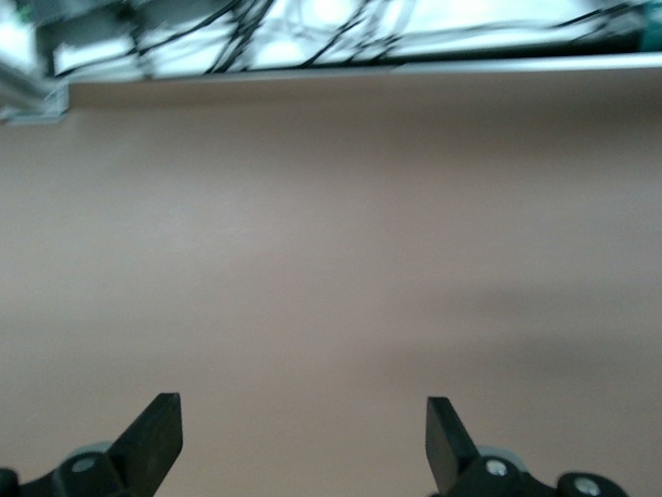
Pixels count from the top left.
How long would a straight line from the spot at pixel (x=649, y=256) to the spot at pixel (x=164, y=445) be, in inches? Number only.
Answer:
21.0
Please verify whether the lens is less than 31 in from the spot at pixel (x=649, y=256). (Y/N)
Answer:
Y
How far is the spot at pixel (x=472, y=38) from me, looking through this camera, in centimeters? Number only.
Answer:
47.8
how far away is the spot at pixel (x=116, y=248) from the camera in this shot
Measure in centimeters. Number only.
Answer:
50.9
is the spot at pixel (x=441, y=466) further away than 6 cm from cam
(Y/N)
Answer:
Y
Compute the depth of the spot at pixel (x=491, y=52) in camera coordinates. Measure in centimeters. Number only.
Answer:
47.9
